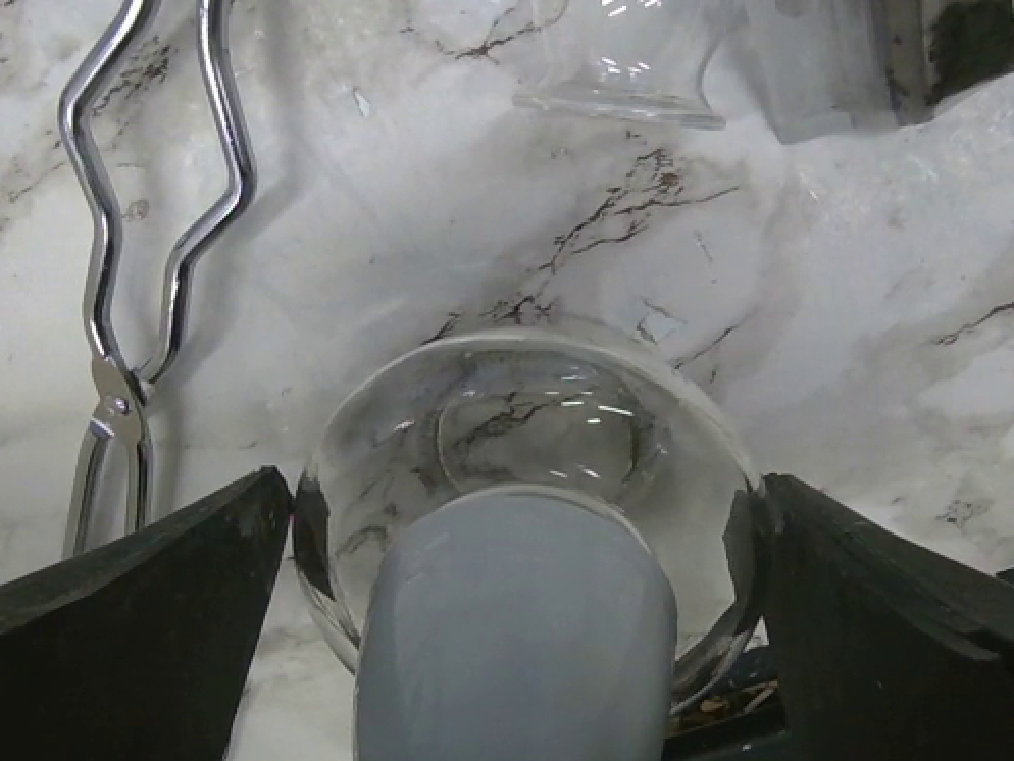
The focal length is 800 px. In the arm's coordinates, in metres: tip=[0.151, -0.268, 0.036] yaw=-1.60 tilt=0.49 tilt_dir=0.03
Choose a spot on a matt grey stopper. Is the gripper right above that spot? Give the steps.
Matt grey stopper: pixel (515, 694)
Where the gripper would land: (520, 494)
Gap right in the picture: about 0.005 m
Gap up in the picture: about 0.010 m (measured in the arm's xy plane; from this camera angle, the point appears below the landing spot)
Picture right, in the arm's axes = (cos(yaw), sin(yaw)) = (cos(-1.60), sin(-1.60)) = (-0.029, -1.000)
Picture up, in the arm's axes = (-sin(yaw), cos(yaw)) = (1.000, -0.029)
Move = gap right * picture right + gap up * picture up = 0.005 * (-0.029, -1.000) + 0.010 * (1.000, -0.029) = (0.010, -0.005) m
Target = tip + move = (0.151, -0.268) + (0.010, -0.005) = (0.161, -0.273) m
Distance to move = sqrt(0.010^2 + (-0.005)^2) = 0.011 m
Lined up (within 0.02 m)? 0.011 < 0.02, so yes
